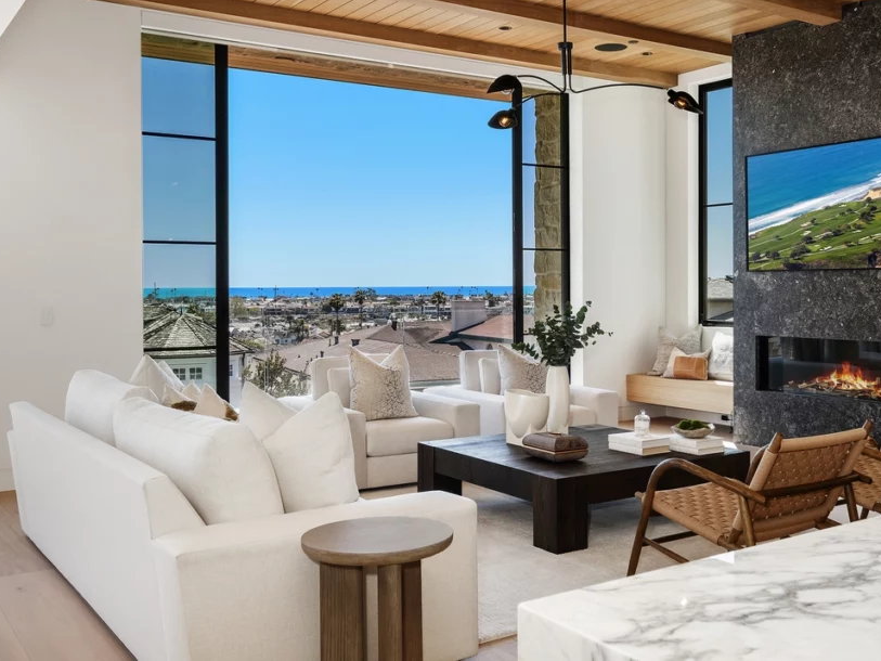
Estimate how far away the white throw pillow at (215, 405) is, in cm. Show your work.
Endpoints: (195, 403), (237, 413)
True size ≈ 18.6 cm
Apparent size = sqrt((237 - 195)^2 + (413 - 403)^2) = 43 px
Focal length ≈ 940 px
Depth = focal length * true size / apparent size = 940 * 18.6 / 43 = 406.6 cm
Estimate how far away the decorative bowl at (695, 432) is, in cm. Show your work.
Endpoints: (672, 430), (714, 428)
True size ≈ 22.6 cm
Apparent size = sqrt((714 - 672)^2 + (430 - 428)^2) = 42 px
Depth = focal length * true size / apparent size = 940 * 22.6 / 42 = 505.8 cm
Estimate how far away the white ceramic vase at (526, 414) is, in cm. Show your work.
Endpoints: (519, 389), (519, 445)
True size ≈ 30.3 cm
Apparent size = 445 - 389 = 56 px
Depth = focal length * true size / apparent size = 940 * 30.3 / 56 = 508.6 cm
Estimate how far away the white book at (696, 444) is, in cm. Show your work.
Endpoints: (667, 443), (724, 446)
True size ≈ 29.7 cm
Apparent size = sqrt((724 - 667)^2 + (446 - 443)^2) = 57 px
Depth = focal length * true size / apparent size = 940 * 29.7 / 57 = 489.8 cm
